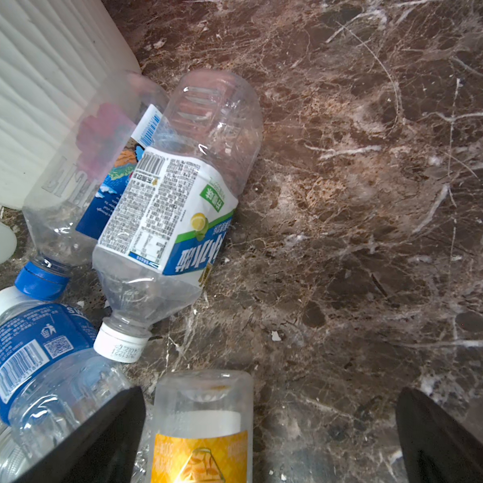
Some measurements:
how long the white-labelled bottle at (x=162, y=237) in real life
about 0.199m
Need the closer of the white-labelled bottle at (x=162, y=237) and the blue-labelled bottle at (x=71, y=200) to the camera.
the white-labelled bottle
